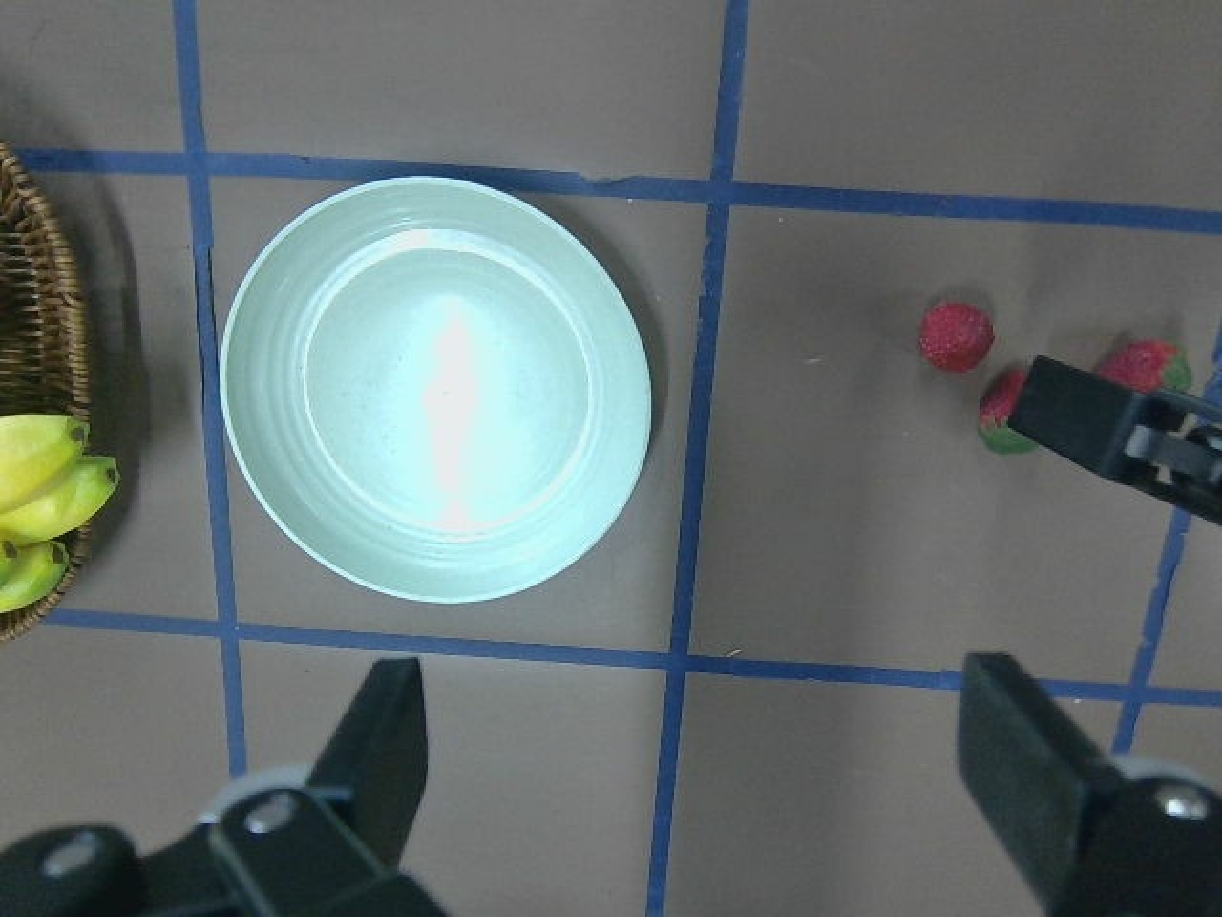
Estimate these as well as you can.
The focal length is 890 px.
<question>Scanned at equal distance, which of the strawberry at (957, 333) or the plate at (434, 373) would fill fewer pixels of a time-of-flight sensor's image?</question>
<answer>The strawberry</answer>
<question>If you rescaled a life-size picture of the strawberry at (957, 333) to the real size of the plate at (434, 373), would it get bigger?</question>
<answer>Yes</answer>
